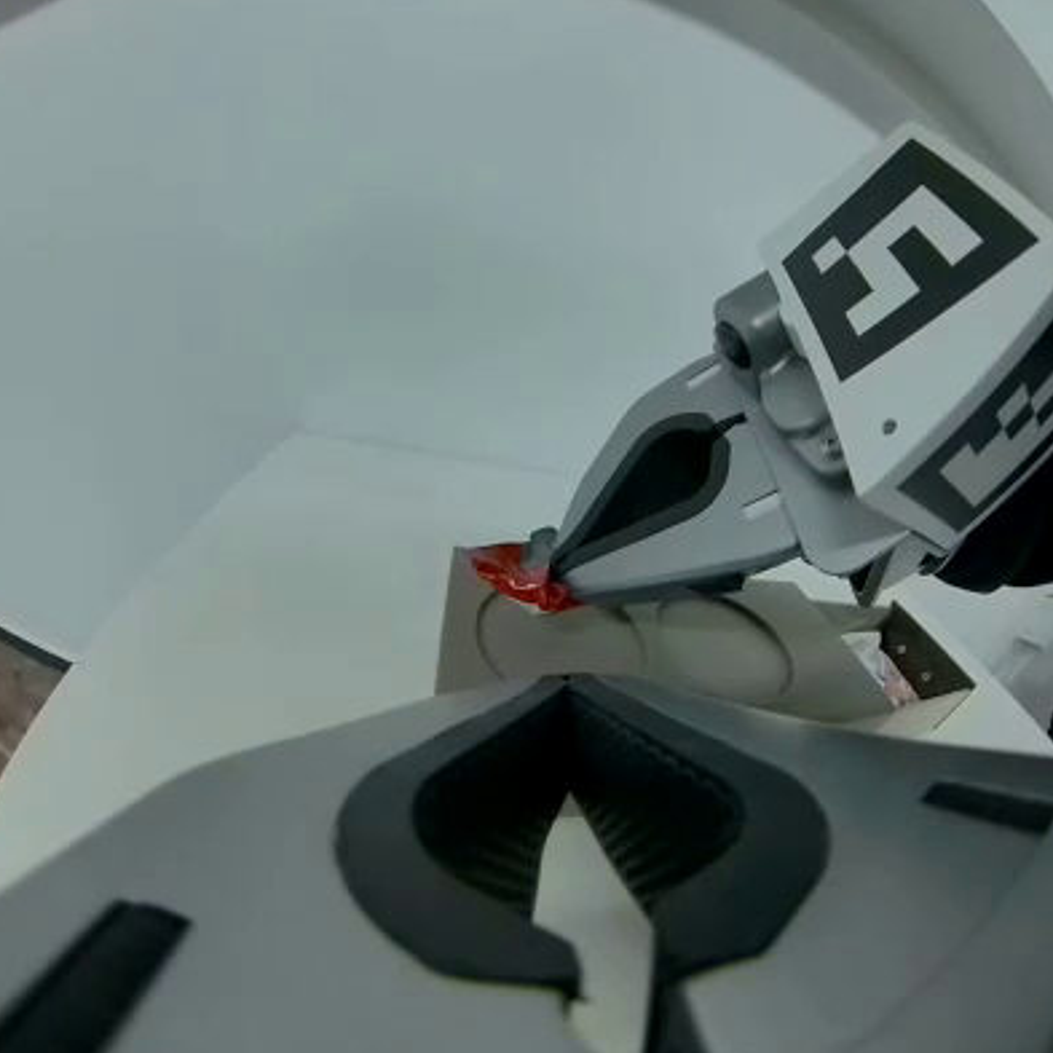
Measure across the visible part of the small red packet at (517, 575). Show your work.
Actual size ≈ 3.9 cm
Endpoints: (489, 546), (555, 613)
Size in the image = √((555 − 489)² + (613 − 546)²) = 94 px
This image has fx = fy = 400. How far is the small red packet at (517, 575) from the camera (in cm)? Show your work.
Distance = focal length × actual size ÷ size in the image = 400 × 3.9 ÷ 94 = 16.6 cm
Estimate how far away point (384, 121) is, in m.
0.301
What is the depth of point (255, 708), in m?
0.158
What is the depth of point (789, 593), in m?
0.255
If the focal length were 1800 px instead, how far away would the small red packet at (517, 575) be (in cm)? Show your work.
Distance = focal length × actual size ÷ size in the image = 1800 × 3.9 ÷ 94 = 74.7 cm
